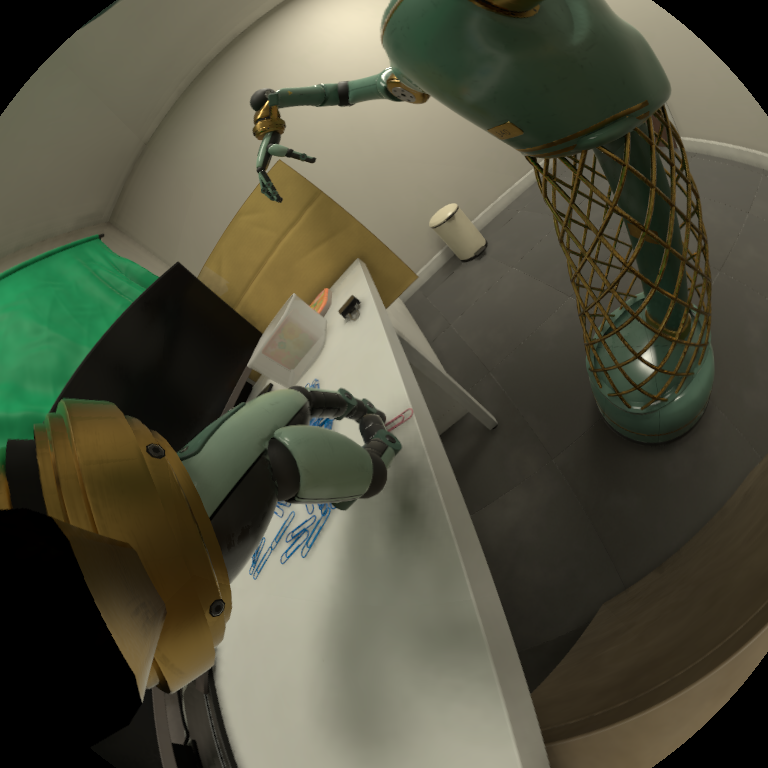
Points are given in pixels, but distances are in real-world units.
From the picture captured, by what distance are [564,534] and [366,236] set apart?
3.099 ft

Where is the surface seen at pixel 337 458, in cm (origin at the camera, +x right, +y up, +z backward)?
(-1.4, -2.2, -8.2)

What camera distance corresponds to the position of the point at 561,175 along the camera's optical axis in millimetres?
1443

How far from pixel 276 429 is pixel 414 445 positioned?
0.098m

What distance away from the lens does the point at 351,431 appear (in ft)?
0.733

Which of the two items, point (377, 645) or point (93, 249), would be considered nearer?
point (377, 645)

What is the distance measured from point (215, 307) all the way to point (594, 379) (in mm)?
948

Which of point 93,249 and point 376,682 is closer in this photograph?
point 376,682

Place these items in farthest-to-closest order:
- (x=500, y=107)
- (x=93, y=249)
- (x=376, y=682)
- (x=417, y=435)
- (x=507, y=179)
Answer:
(x=507, y=179), (x=93, y=249), (x=500, y=107), (x=417, y=435), (x=376, y=682)

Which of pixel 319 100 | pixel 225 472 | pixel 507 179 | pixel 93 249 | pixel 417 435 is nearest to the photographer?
pixel 225 472

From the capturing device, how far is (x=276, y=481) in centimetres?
6.8

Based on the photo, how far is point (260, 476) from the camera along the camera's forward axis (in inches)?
2.45

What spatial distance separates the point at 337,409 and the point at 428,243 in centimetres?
214.8

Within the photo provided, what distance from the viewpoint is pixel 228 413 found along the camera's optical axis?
0.258ft

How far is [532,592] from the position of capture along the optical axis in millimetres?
558

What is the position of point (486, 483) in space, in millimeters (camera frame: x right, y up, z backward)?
(354, -344, -890)

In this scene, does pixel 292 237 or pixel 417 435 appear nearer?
pixel 417 435

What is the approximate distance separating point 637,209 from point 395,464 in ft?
1.893

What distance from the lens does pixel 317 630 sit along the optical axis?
0.125 metres

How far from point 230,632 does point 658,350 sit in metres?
0.949

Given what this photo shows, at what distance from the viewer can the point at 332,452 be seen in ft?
0.268

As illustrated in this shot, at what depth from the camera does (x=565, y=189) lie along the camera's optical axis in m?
1.335

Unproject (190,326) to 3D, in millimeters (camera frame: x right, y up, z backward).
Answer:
(-425, 126, -510)
